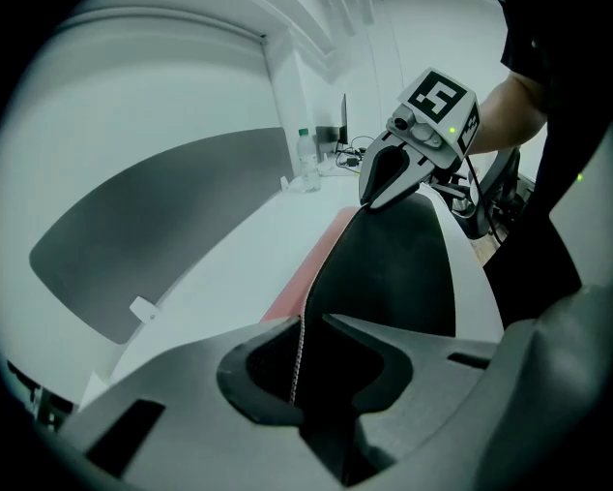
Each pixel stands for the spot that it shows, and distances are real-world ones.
The straight-line distance between pixel column 373, row 190 and pixel column 241, row 173 is 38cm.
Pixel column 373, row 190 lies at roughly 19cm from the camera.
The nearer to the camera, of pixel column 241, row 173 and pixel column 257, row 173, is pixel column 241, row 173.
Pixel column 331, row 186 sits 56cm from the camera.
The 3D distance between pixel column 187, row 316 and pixel column 257, row 173 comes to 44cm.
